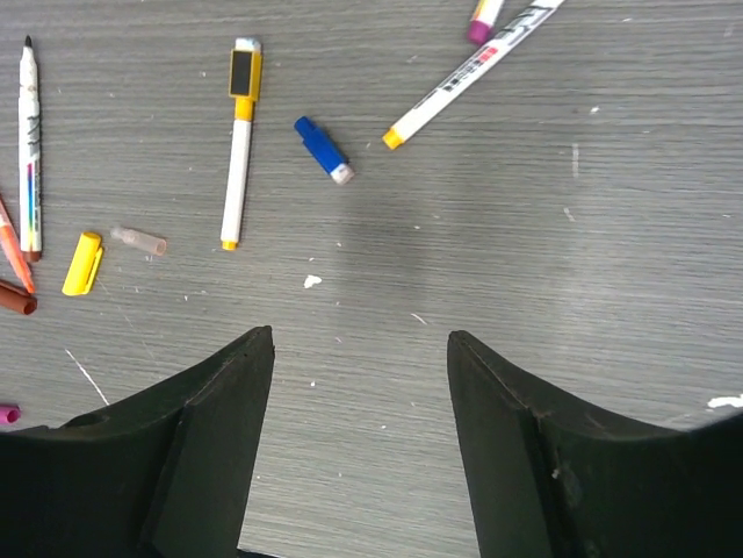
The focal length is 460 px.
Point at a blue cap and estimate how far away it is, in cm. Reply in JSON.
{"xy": [323, 149], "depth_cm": 23.7}
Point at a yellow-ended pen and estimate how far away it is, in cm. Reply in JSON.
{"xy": [239, 140], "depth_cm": 25.0}
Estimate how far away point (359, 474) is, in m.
0.282
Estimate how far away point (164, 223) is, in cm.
27.6
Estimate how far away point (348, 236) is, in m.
0.256
